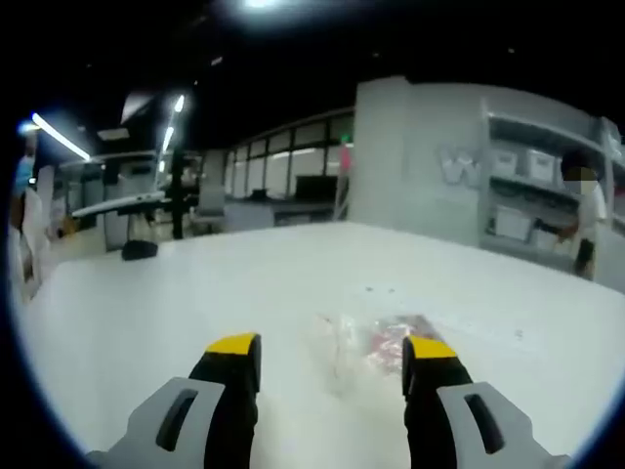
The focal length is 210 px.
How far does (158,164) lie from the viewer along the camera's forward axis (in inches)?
13.56

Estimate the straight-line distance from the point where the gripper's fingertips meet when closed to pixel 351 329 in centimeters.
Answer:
8.8

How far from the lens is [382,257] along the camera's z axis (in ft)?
1.544

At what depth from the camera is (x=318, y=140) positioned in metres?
3.853

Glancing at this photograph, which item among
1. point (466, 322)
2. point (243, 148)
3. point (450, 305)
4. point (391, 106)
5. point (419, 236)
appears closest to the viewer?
point (466, 322)

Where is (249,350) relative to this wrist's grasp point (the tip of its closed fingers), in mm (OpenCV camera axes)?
(-45, -7, -49)

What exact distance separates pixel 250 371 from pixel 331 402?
0.274 feet

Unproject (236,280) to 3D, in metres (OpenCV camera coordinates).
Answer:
(-0.138, 0.060, 0.296)

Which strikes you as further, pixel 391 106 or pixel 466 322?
pixel 391 106

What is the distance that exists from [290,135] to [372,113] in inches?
83.11

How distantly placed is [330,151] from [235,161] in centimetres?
301.7

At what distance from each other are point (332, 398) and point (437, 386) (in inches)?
3.65

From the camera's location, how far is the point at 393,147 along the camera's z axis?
9.206ft

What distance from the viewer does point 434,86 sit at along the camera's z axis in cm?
212.6

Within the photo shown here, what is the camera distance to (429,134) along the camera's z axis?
7.967ft

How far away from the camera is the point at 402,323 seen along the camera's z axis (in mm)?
185

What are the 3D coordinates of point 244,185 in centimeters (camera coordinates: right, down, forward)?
(-217.8, -154.9, 511.5)

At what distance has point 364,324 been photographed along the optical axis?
21.5 centimetres

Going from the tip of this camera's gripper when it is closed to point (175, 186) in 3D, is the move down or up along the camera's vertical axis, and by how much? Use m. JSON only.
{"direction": "up", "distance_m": 0.236}

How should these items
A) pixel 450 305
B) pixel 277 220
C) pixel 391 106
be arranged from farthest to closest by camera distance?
pixel 391 106 → pixel 277 220 → pixel 450 305

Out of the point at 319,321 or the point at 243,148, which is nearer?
the point at 319,321

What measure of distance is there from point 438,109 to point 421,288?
3169 mm

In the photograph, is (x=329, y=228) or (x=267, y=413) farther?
(x=329, y=228)

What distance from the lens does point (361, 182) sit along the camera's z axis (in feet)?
10.548

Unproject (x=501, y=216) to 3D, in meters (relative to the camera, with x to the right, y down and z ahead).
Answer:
(2.086, -0.309, 1.763)

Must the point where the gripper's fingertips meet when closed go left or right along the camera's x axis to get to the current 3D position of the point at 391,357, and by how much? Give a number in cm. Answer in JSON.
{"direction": "right", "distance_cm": 5.0}

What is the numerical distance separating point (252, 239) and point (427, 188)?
274.1cm
